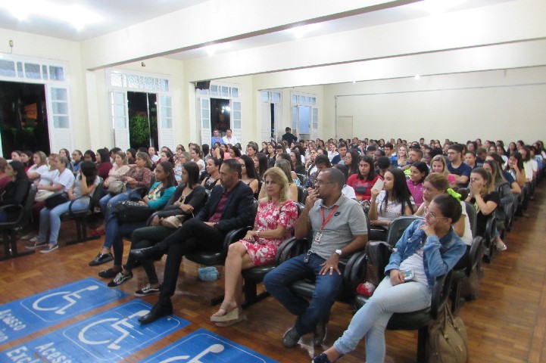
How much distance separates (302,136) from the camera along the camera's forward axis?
1577cm

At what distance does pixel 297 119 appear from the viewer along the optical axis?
15.4 m

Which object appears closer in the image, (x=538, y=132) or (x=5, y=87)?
(x=5, y=87)

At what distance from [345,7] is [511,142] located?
9.90 m

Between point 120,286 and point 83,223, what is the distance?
183 cm

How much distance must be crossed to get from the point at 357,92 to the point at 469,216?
13.6 m

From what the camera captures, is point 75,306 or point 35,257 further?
point 35,257

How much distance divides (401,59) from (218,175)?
7001mm

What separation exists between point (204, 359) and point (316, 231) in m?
1.15

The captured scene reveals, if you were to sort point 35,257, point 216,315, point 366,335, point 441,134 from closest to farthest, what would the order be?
point 366,335, point 216,315, point 35,257, point 441,134

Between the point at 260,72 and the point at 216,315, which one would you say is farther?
the point at 260,72

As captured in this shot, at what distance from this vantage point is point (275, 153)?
8406mm

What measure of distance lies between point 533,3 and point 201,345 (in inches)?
249

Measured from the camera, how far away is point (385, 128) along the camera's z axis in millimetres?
15234

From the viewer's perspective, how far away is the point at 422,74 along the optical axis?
9.23m

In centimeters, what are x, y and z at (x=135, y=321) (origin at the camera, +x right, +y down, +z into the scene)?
(-109, 110, 297)

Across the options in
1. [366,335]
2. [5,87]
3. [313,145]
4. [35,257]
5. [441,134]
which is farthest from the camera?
[441,134]

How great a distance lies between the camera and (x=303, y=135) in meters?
15.8

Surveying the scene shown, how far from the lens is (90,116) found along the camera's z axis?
27.7ft

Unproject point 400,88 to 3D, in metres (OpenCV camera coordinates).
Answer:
(4.95, -3.61, 14.64)

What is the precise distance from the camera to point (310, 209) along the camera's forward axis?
2.76 metres

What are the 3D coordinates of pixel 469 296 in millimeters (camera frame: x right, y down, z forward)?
(1692, 986, 3234)

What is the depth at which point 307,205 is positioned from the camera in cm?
272
